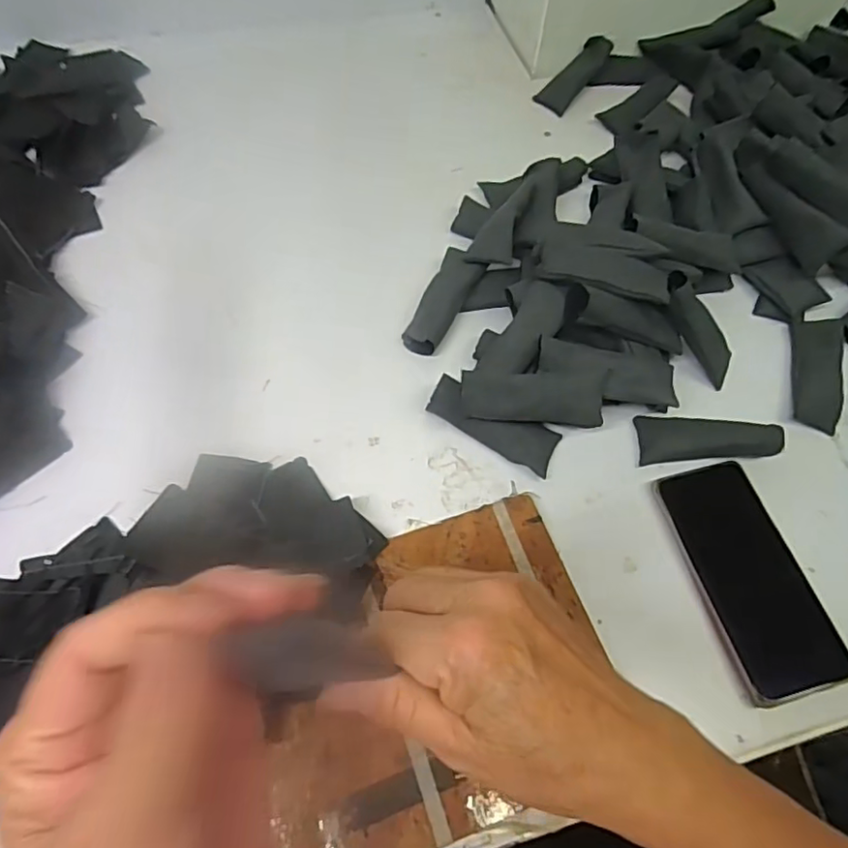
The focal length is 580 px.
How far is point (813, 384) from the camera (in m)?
0.482
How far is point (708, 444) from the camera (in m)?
0.442
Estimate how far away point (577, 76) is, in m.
0.664
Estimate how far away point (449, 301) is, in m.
0.488
